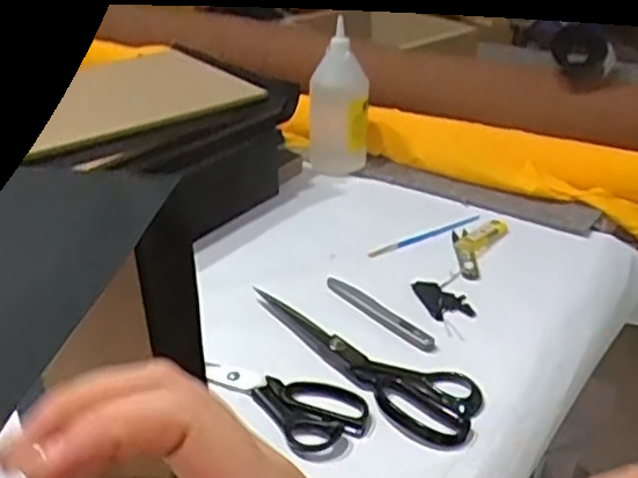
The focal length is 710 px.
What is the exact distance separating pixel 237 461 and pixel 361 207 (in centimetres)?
72.7

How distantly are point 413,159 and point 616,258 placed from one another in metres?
0.308

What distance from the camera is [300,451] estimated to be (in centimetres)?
53.9

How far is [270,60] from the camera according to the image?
1.124m

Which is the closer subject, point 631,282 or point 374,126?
point 631,282

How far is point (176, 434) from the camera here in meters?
0.208

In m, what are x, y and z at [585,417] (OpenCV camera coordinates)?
(0.540, 0.361, 1.434)

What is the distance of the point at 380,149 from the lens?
3.368 feet

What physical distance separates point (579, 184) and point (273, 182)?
1.255 feet

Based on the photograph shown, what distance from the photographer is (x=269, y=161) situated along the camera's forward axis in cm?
89.8

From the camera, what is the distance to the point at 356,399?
1.902 feet

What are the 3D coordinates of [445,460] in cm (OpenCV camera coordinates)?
(9.6, 16.8, 53.9)

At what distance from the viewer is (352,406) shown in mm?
578

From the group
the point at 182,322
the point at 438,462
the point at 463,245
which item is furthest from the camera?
the point at 463,245

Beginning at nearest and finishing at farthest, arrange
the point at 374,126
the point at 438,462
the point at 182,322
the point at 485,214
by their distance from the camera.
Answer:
the point at 182,322
the point at 438,462
the point at 485,214
the point at 374,126

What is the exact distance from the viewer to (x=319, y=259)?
79.1 centimetres

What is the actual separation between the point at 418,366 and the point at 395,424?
10.5 centimetres

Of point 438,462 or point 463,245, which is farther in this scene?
point 463,245

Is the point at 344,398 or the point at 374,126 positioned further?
the point at 374,126

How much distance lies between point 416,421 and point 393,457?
1.30 inches

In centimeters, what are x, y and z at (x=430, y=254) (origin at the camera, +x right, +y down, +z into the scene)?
(12.1, 1.6, 77.2)

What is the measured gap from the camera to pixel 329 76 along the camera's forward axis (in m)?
0.933

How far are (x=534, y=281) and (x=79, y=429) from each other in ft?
2.110
